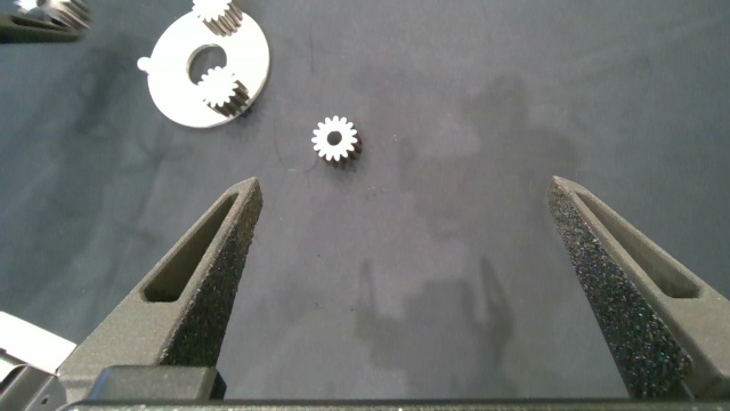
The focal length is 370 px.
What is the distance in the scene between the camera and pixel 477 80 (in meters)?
0.347

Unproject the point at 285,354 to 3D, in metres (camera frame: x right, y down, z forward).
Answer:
(-0.076, 0.134, 0.334)

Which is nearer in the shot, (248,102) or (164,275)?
(164,275)

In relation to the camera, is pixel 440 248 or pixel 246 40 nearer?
pixel 440 248

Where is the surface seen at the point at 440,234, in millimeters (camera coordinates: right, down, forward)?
(63, 25, 329)

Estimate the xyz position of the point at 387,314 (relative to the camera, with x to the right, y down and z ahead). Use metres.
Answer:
(0.015, 0.095, 0.325)

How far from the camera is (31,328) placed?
15.84 inches

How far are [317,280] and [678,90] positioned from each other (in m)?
0.355

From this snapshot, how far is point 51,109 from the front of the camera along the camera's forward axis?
0.430 m

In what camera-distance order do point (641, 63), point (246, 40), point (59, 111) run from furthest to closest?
point (59, 111), point (246, 40), point (641, 63)

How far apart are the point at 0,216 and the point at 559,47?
2.025 ft

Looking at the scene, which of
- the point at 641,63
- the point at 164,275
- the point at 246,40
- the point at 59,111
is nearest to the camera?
the point at 164,275

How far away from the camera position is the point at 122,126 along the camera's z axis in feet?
1.340

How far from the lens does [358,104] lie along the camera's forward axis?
36.3 centimetres

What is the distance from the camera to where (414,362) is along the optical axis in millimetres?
314

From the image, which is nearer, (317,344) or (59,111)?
(317,344)

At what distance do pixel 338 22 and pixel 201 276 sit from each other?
0.364 m

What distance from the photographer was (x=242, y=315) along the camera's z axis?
0.347m

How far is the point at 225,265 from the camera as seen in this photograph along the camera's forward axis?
95 millimetres

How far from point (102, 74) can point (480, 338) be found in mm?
495

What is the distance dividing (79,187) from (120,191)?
0.054m

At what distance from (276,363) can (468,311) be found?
177 millimetres

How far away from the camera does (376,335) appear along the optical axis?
323 mm
